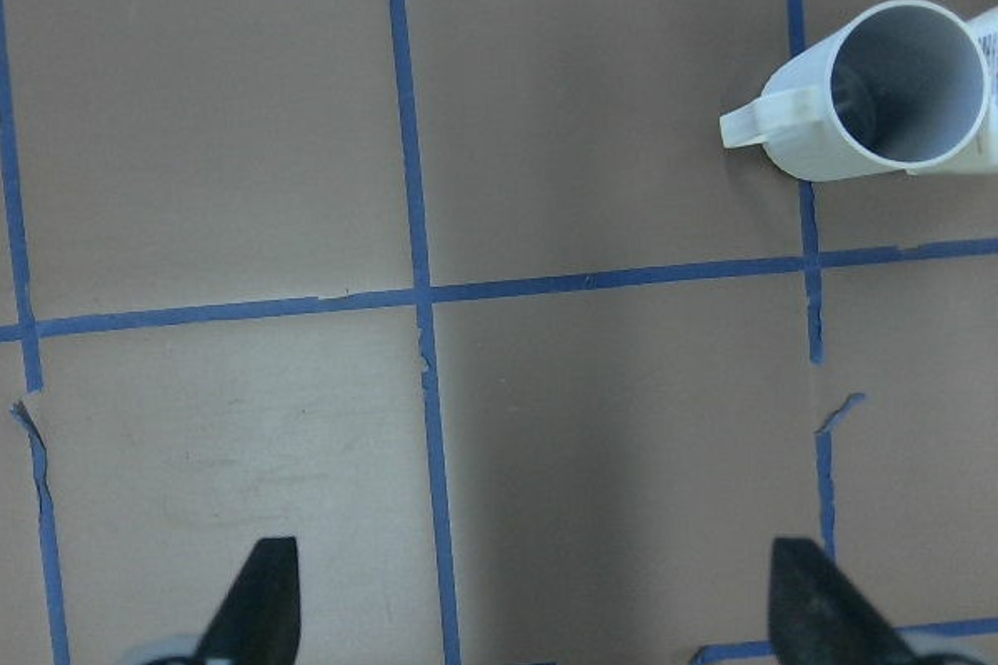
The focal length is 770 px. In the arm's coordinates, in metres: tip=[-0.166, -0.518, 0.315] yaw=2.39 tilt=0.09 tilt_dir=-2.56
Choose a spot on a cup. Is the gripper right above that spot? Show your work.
Cup: pixel (888, 94)
Where the gripper would land: (479, 362)
Error right in the picture ≈ 0.240 m
Error up in the picture ≈ 0.157 m
Picture right, in the arm's axes = (cos(yaw), sin(yaw)) = (cos(2.39), sin(2.39)) = (-0.731, 0.683)
Picture up, in the arm's axes = (-sin(yaw), cos(yaw)) = (-0.683, -0.731)
Move = error right × picture right + error up × picture up = 0.240 × (-0.731, 0.683) + 0.157 × (-0.683, -0.731) = (-0.283, 0.049) m
New position = tip + move = (-0.166, -0.518) + (-0.283, 0.049) = (-0.449, -0.469) m
Length of the move = √((-0.283)² + 0.049²) = 0.287 m
Lined up (within 0.02 m)? 0.287 ≥ 0.02, so no
